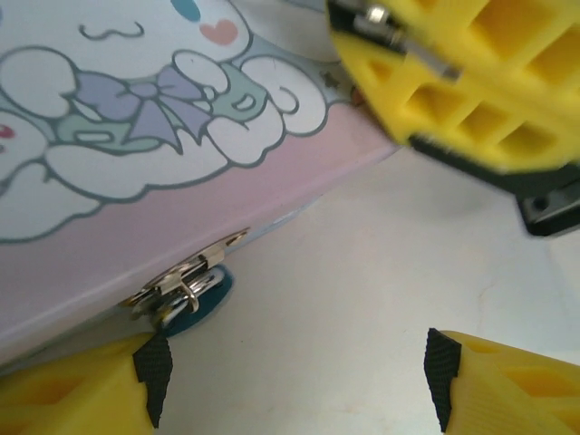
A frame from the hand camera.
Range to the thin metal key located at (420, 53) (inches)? I'd say 2.6 inches.
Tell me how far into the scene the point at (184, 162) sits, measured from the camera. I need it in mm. It's 61 millimeters away.
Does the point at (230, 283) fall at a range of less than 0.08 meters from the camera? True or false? false
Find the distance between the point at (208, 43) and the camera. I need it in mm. 74 millimeters, roughly.
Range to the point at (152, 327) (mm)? Approximately 116 millimeters.
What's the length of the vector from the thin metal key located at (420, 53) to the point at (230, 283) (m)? Around 0.100 meters.
